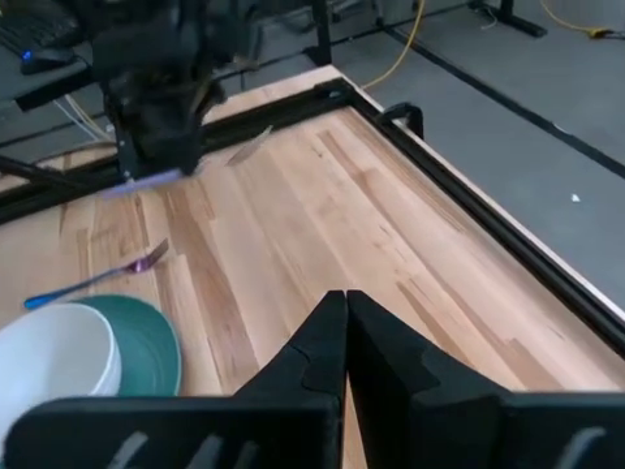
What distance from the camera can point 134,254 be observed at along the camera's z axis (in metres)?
0.595

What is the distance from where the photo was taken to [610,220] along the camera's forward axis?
1.723 meters

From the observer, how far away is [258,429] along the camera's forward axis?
0.036 m

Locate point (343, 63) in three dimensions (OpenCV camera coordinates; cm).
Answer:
(22.2, -124.9, 309.2)

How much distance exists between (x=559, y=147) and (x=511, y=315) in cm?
199.9

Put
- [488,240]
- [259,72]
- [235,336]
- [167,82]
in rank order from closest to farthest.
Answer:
[167,82], [235,336], [488,240], [259,72]

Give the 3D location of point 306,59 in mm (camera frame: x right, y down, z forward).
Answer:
(-45, -1333, 3225)

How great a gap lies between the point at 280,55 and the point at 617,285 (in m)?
2.761

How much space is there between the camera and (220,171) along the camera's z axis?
2.332 feet

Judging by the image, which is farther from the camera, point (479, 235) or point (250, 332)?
point (479, 235)

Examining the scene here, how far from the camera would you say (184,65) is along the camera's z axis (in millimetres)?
308

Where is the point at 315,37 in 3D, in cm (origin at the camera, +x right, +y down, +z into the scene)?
(2.6, -162.1, 347.9)

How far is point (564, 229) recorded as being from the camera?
171.3 centimetres

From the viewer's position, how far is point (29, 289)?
1.876 ft

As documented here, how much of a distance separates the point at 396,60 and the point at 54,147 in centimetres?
234.5

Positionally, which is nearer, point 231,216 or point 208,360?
point 208,360

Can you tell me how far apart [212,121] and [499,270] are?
0.569m

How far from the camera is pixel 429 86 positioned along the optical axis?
2.700 meters

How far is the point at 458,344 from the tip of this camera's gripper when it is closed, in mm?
365

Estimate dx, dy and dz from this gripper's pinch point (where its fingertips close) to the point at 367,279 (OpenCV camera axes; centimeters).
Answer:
(5.6, 3.5, 39.8)

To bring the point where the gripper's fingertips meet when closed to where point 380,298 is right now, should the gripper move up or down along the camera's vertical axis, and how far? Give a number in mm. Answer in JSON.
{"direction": "down", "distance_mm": 55}

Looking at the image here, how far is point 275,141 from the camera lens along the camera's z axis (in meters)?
0.754

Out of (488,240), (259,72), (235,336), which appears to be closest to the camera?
(235,336)

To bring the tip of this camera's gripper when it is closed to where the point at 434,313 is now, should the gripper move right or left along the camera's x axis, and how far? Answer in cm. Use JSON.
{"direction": "right", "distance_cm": 12.3}

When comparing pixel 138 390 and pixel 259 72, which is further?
pixel 259 72

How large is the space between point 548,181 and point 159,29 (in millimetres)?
2027

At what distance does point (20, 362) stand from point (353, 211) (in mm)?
426
